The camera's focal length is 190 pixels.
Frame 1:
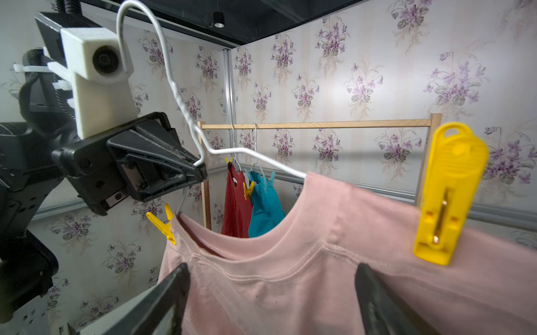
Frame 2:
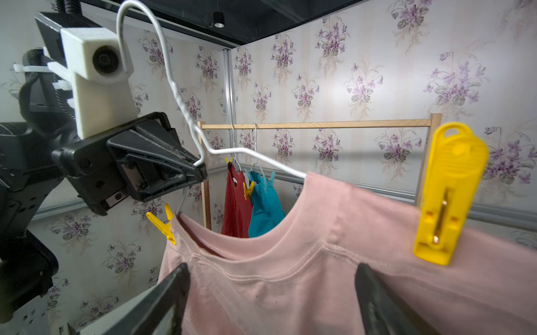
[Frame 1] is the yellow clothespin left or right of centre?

right

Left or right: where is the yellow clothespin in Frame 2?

right

